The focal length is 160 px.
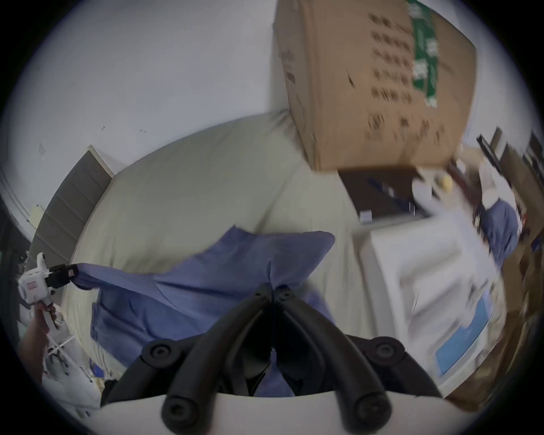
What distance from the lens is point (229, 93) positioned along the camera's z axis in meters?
0.664

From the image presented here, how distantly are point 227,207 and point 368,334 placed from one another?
14.76 inches

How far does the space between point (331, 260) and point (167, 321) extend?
0.320 m

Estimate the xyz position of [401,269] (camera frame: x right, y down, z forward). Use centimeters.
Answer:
(17.2, 6.8, 16.1)

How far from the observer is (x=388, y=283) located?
0.515 ft

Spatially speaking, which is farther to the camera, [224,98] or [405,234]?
[224,98]

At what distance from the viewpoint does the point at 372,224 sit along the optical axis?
272 mm

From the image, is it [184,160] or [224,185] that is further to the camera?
[184,160]

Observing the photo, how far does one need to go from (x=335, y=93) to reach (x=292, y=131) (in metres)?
0.347

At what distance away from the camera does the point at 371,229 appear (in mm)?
267

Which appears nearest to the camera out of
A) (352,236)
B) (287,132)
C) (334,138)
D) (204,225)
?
(352,236)

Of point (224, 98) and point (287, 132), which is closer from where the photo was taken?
point (287, 132)

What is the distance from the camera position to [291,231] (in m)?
0.299

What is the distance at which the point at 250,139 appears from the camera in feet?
1.863

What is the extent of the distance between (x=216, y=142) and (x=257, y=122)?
8.76 inches

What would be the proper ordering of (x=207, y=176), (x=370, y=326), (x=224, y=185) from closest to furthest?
(x=370, y=326), (x=224, y=185), (x=207, y=176)

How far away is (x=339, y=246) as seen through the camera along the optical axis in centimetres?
26.4

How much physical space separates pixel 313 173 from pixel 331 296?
291 millimetres

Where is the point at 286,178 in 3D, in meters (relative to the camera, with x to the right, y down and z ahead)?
(0.038, -0.099, 0.394)

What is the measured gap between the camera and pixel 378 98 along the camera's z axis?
0.706 ft

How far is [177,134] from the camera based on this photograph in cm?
80.3

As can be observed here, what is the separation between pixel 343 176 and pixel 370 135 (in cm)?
12.2

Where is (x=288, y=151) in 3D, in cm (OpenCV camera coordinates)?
(5.0, -20.4, 46.9)
